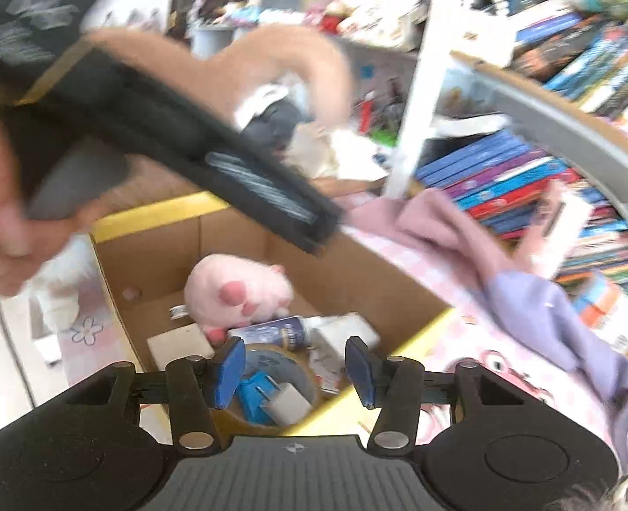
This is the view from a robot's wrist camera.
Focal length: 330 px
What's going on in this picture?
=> A black gripper faces an open box holding a pink plush toy and assorted small items on a pink patterned surface, with a blurry hand and dark object in front and shelves of books behind.
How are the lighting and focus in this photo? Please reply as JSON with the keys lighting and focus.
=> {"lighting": "bright", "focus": "the hand and dark object at the upper left are blurry, while the gripper is fairly clear"}
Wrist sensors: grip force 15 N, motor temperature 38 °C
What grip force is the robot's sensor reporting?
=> The grip force reading is 15 N.
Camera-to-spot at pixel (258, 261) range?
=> 42 centimeters.
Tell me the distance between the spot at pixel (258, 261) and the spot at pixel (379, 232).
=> 21 centimeters.
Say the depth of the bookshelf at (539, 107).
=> 46 centimeters.
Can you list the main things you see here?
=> I see an open cardboard box with a pink plush toy, a roll of tape and small white items in it, plus shelved books, a pink and purple cloth, a blurry hand and a black gripper.
